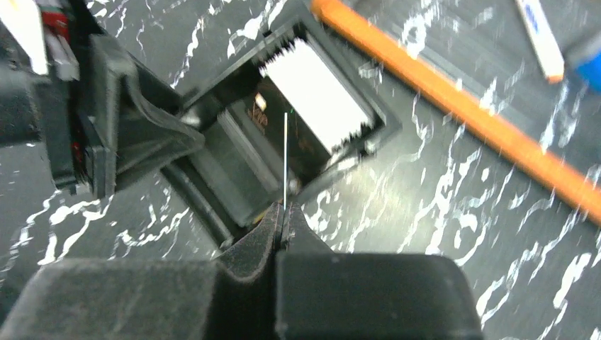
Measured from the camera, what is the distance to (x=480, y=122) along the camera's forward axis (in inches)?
10.74

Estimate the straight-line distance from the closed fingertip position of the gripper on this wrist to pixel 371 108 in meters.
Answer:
0.121

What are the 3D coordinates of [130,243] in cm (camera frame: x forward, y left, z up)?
(30.6, 17.2, -7.0)

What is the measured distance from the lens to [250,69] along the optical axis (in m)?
0.238

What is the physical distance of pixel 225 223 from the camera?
26.7 cm

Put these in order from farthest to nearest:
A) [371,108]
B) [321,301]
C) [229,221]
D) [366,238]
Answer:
[366,238]
[229,221]
[371,108]
[321,301]

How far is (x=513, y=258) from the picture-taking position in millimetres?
291

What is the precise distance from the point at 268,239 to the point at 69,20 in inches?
5.17

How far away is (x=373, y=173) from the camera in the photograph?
11.74 inches

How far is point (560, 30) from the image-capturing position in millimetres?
288

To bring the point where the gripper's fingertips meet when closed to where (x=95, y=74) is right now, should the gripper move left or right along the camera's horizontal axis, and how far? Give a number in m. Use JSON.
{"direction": "left", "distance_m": 0.084}

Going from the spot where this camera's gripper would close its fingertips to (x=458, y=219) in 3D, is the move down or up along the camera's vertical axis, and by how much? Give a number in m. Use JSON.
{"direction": "down", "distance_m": 0.027}

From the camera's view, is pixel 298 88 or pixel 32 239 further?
pixel 32 239

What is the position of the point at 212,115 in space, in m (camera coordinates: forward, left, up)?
(0.270, 0.078, 0.050)

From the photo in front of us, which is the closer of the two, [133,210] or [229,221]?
[229,221]

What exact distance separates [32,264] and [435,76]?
0.436 meters

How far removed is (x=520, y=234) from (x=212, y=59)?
34.6 centimetres

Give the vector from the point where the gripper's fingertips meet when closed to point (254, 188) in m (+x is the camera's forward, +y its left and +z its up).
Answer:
(0.128, 0.034, 0.004)

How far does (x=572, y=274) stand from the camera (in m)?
0.289

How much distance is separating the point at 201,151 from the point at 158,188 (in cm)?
6.6

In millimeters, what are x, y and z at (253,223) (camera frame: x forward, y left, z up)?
(277, 43, -45)

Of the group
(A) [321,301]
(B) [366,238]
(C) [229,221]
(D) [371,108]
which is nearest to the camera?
(A) [321,301]

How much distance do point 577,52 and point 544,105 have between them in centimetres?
4.9

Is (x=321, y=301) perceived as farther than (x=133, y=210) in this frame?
No

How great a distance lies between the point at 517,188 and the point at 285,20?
0.861ft

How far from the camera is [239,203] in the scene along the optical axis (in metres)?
0.278

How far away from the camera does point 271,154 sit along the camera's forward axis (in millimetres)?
273
